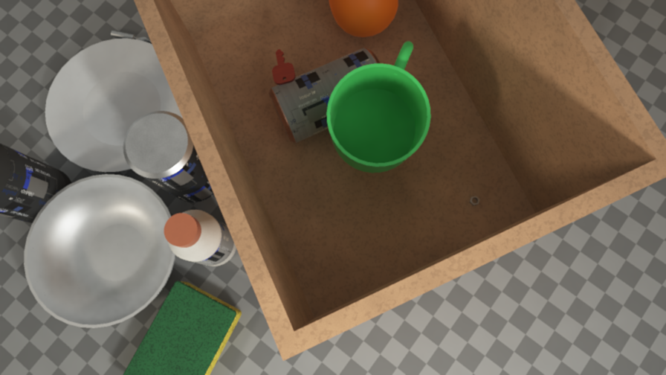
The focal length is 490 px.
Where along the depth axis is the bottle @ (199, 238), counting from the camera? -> 17.6 inches
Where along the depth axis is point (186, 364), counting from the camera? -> 19.3 inches
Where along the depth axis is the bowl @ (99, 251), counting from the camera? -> 21.5 inches
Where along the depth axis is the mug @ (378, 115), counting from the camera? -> 20.2 inches
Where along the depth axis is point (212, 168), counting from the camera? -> 13.4 inches
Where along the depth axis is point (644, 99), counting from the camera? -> 22.7 inches
